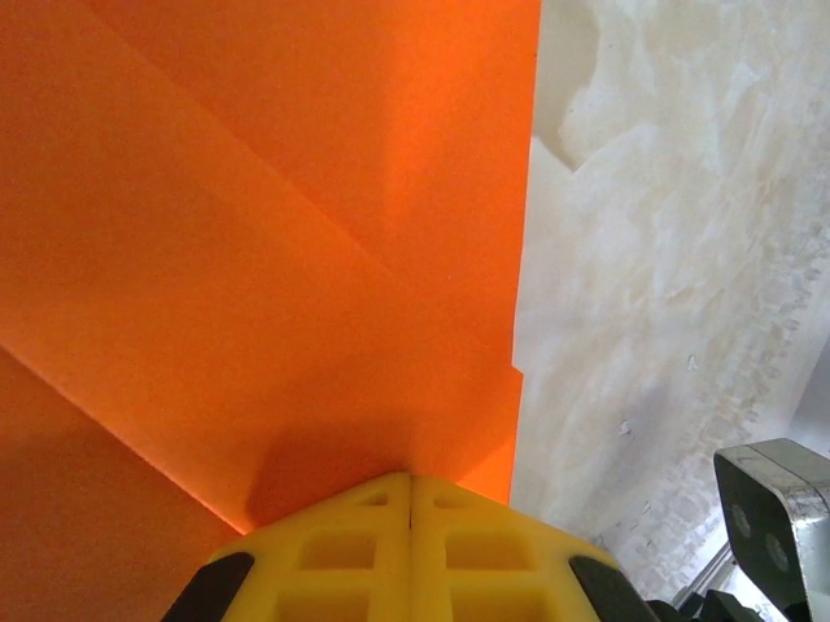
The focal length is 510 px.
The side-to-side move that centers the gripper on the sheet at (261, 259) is 17 millimeters left.
